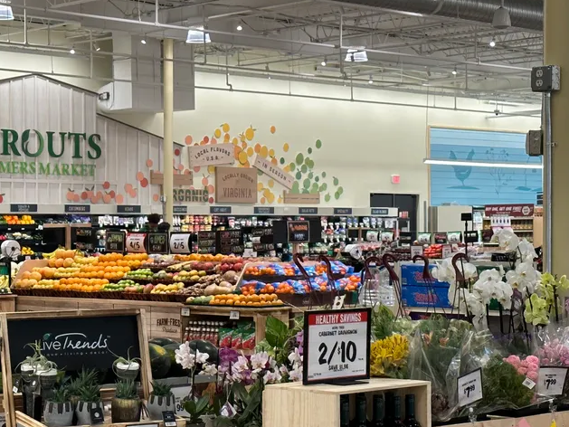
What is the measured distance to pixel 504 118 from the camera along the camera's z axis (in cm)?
3066

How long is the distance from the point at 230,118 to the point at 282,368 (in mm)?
19545

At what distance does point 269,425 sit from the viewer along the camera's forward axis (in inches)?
150

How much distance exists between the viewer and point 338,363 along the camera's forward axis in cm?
371

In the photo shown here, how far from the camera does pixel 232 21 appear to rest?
20110 millimetres

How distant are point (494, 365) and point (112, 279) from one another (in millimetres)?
7485

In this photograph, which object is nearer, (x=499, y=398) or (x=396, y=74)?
(x=499, y=398)

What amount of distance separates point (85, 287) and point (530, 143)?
4.98 metres

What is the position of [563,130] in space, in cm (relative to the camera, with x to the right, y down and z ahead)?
(182, -54, 770)

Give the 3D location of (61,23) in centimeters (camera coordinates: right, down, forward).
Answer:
(-387, -332, 2008)

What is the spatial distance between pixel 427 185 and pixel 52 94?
35.1 feet

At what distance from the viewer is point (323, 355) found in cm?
369

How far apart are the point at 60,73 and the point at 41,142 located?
51.4 inches

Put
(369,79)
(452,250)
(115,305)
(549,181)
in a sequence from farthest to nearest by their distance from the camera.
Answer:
(369,79)
(452,250)
(115,305)
(549,181)

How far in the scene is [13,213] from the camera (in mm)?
18845

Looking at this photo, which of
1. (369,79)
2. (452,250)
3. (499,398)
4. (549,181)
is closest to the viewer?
(499,398)

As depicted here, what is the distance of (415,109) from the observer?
27.9 meters

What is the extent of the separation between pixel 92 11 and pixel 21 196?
3.65 meters

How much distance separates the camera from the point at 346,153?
26126 mm

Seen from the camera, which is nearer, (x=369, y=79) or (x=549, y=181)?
(x=549, y=181)

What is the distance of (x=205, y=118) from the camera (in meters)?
23.3

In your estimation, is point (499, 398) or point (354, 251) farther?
point (354, 251)

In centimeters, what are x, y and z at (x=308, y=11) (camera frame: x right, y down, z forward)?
(41, -339, 1955)
